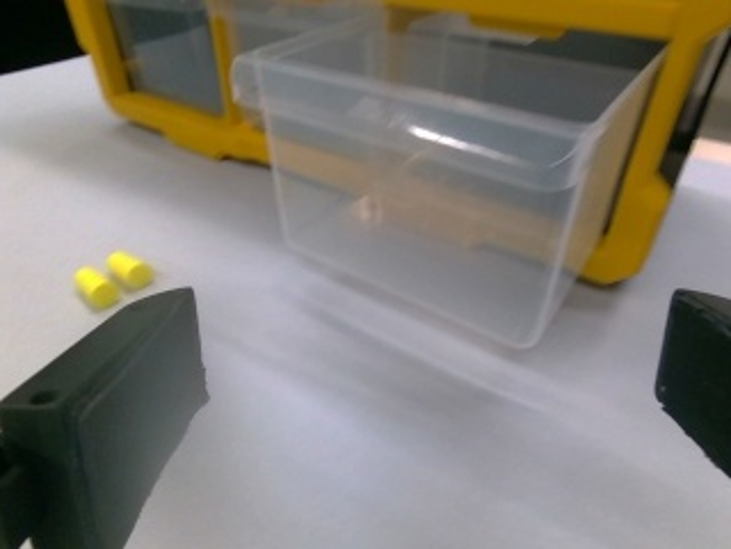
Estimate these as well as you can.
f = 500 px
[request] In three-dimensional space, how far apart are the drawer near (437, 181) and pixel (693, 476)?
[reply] 12 centimeters.
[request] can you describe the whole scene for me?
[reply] a yellow-framed storage unit with clear plastic drawers sits on a pale table, and one of its drawers is pulled out. two small yellow cylinders that look like foam earplugs lie on the table off to the left. the dark fingers of a gripper show at the left and right edges.
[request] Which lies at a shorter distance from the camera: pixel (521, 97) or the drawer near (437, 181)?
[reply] The drawer near (437, 181).
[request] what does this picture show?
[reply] it's a gripper's view of an open clear drawer in a yellow organizer, with two little yellow foam-looking pieces on the table nearby.
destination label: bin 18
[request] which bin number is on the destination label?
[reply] the label says bin 18.
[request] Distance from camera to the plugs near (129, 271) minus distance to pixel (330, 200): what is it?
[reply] 5 centimeters.
